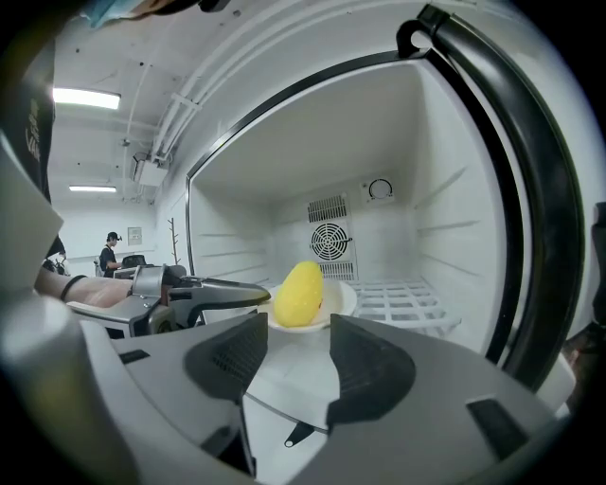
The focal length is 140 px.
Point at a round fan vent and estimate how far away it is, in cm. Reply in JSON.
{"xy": [329, 241], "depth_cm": 30.9}
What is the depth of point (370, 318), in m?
0.129
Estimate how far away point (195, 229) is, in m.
0.230
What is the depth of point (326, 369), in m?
0.226
